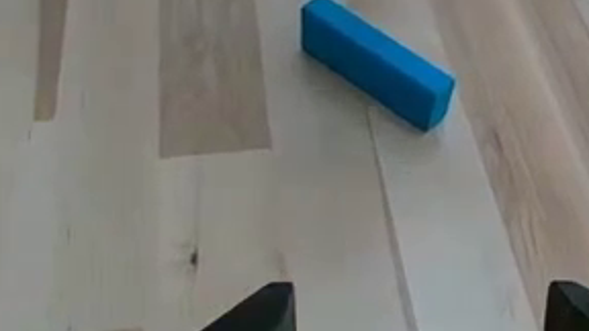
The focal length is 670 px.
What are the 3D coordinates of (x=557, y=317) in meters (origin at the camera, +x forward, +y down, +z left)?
(0.096, 0.023, -0.039)

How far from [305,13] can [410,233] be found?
10.9cm

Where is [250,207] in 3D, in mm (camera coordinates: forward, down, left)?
(264, 17, 17)

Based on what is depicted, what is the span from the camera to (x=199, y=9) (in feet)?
1.098

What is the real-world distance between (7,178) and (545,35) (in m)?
0.252

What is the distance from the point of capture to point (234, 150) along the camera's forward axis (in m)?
0.282

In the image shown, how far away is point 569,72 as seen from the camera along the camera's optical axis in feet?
1.011

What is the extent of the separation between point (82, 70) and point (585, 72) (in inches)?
9.15

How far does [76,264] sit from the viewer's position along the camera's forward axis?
25.0cm

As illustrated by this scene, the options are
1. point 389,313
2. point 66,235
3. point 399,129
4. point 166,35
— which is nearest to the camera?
point 389,313

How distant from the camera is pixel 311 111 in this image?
0.964 ft

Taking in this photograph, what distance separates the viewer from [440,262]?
0.248 metres

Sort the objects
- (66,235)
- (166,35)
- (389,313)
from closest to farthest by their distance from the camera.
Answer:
(389,313) → (66,235) → (166,35)

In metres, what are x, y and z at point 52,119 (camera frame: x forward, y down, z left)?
(0.292, -0.019, 0.101)

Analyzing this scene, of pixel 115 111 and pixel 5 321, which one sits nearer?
pixel 5 321

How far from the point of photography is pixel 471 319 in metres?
0.234

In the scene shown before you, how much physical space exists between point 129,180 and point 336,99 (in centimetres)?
9.5

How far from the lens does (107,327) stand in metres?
0.235

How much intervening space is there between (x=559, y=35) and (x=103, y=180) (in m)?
0.225

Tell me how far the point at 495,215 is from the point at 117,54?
18.4 centimetres

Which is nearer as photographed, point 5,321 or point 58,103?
point 5,321

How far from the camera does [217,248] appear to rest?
25.4 centimetres
